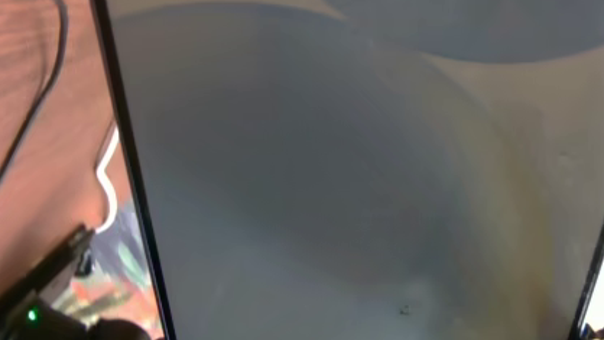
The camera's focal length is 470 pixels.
How far is point (101, 161) from me, looking through this camera?
Answer:
The camera is 0.580 meters from point (101, 161).
What depth does the camera see point (312, 191) at?
Answer:
Roughly 0.069 meters from the viewpoint.
Which is nearer to us in this shot, point (98, 116) or point (545, 164)?
Answer:
Point (545, 164), I think.
Quick one: depth of point (51, 206)?
Answer:
It's about 0.515 meters away.
Give me the depth of point (187, 217).
Answer:
Depth: 0.073 meters.
